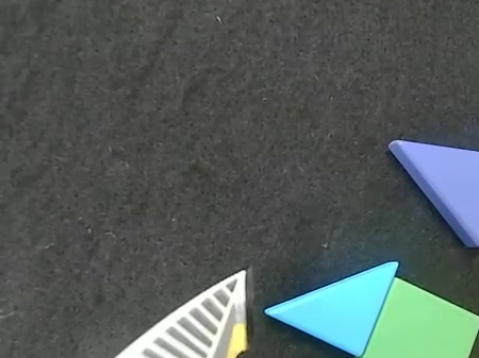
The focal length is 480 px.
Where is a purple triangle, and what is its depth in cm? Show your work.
Location: (475, 182)
Edge pixels: (462, 242), (475, 151)
Span in pixels = √((475 - 462)² + (242 - 151)²) = 92 px
Real span ≈ 3.2 cm
Depth = focal length × real span / span in pixels = 480 × 3.2 / 92 = 16.7 cm
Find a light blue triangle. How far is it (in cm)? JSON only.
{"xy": [336, 308], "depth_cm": 15.3}
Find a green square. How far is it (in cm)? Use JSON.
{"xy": [416, 346], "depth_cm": 15.7}
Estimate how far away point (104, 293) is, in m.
0.149
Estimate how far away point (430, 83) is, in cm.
17.7
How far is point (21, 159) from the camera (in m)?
0.148
